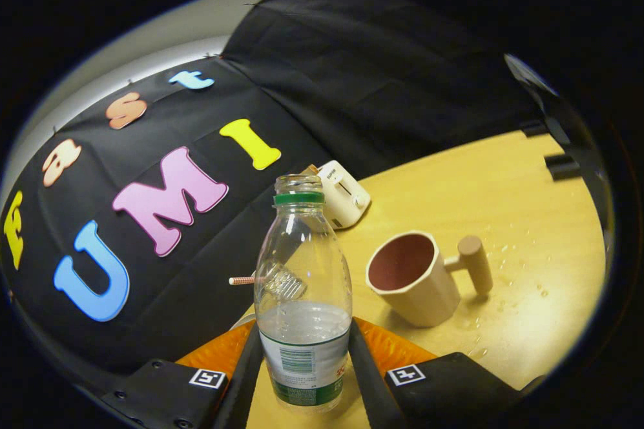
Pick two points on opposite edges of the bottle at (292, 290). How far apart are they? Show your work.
Physical size ≈ 5.5 cm
Endpoints: (254, 290), (351, 290)
Size in pixels = 351 − 254 = 97 px
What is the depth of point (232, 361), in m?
0.085
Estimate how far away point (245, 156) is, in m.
0.743
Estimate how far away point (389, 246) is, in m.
0.217
